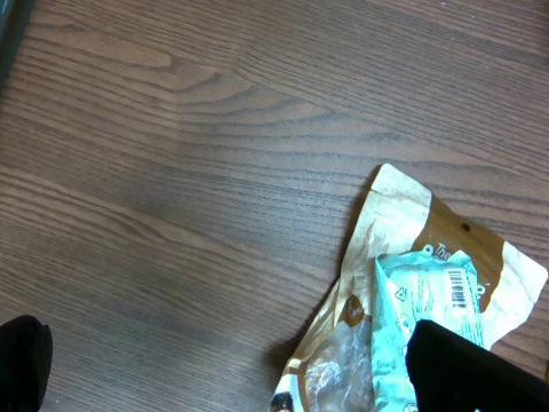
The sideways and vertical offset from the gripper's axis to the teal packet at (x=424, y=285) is 5 inches right and 3 inches down.
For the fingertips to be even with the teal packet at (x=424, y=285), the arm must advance 5 inches.
